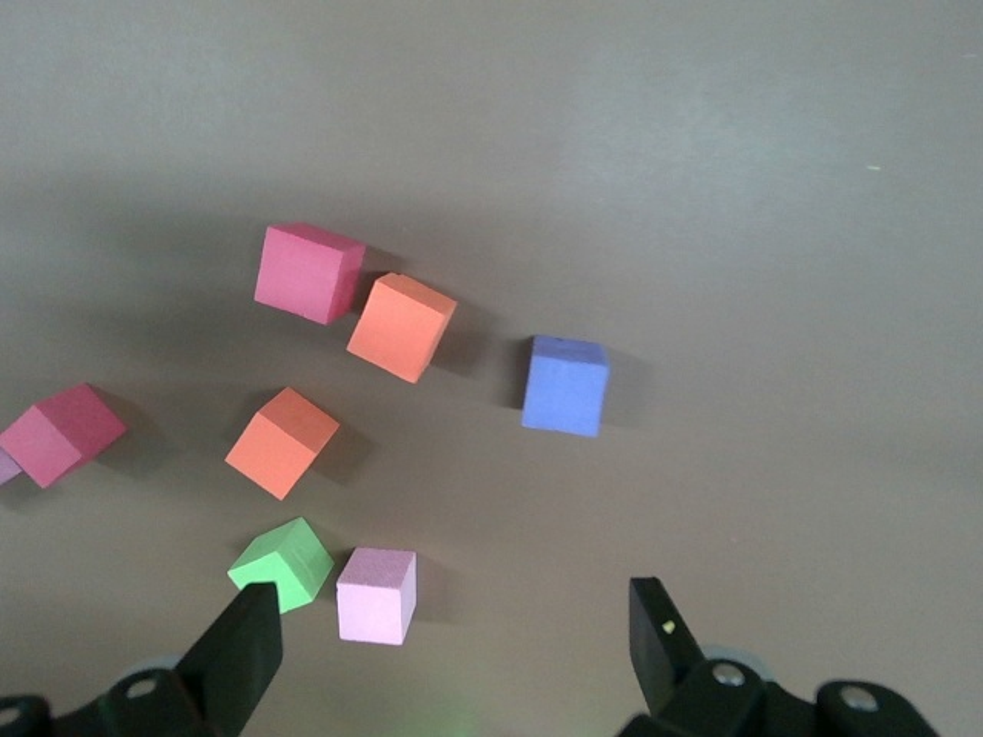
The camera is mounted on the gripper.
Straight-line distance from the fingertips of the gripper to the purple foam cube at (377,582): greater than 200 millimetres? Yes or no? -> yes
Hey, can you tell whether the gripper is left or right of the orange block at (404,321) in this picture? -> right
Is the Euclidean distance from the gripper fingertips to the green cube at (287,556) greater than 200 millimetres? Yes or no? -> yes
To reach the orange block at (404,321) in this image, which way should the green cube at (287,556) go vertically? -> up
